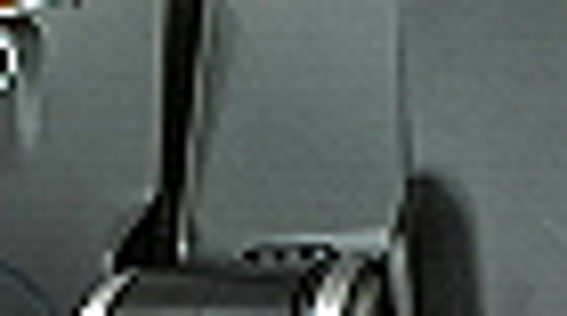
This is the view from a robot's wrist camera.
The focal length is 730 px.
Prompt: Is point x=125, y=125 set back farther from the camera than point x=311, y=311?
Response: yes

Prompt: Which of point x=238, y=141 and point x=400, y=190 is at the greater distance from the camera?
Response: point x=238, y=141

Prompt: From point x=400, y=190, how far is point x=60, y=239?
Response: roughly 26.9 cm

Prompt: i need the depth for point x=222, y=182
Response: roughly 54.4 cm

